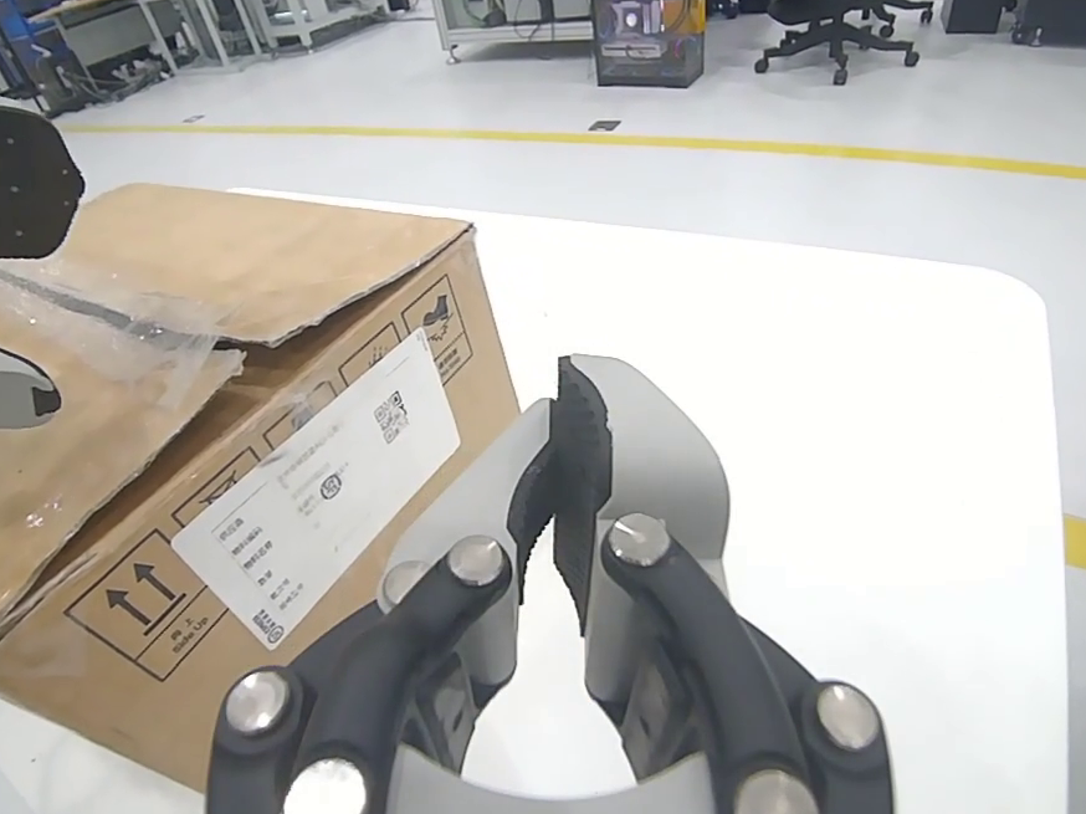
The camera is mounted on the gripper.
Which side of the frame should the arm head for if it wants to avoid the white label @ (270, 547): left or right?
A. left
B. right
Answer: B.
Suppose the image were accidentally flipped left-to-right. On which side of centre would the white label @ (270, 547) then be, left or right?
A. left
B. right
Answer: B.
